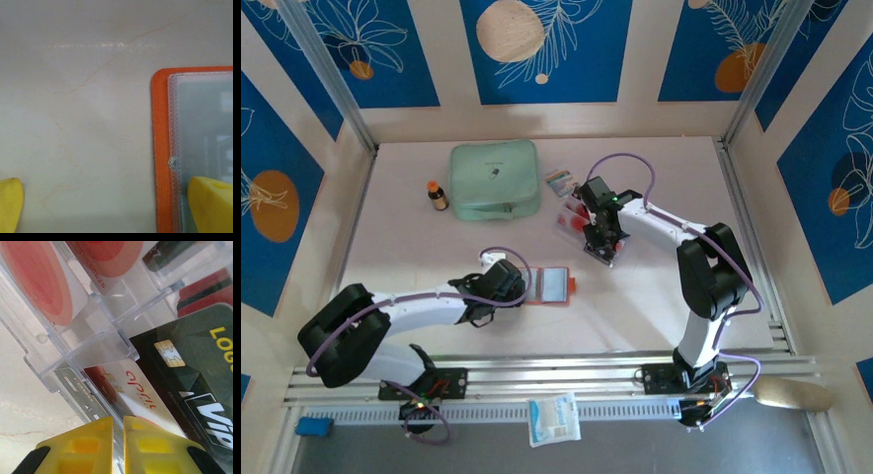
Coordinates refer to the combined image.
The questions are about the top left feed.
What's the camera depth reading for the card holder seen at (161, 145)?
10.5cm
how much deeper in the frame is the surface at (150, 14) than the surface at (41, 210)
2.1cm
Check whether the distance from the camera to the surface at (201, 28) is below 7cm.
nope
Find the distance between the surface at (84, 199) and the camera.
9.6cm
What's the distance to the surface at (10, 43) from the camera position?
10.0cm
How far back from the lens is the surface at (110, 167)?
10.0cm
